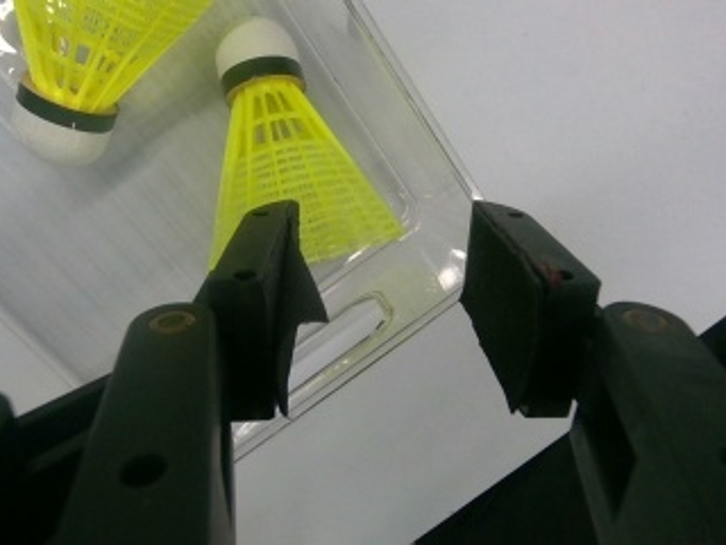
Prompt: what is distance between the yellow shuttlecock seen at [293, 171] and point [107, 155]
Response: approx. 7.9 centimeters

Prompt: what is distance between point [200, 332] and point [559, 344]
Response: approx. 5.9 centimeters

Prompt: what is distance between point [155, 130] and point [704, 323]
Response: approx. 25.9 centimeters

